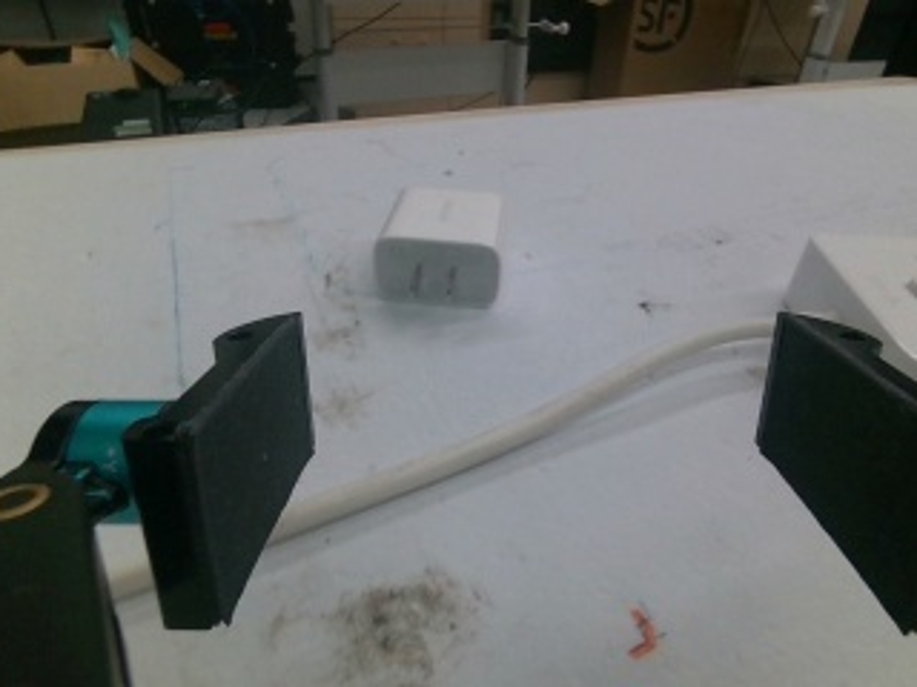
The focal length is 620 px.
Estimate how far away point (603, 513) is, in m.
0.166
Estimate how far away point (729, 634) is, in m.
0.140
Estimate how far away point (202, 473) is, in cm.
7.0
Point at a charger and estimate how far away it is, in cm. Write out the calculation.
Location: (439, 247)
Opposite edges: (376, 249), (497, 249)
Apparent span = 497 - 376 = 121 px
True span ~ 4.4 cm
Depth = focal length * true span / apparent span = 620 * 4.4 / 121 = 22.5 cm
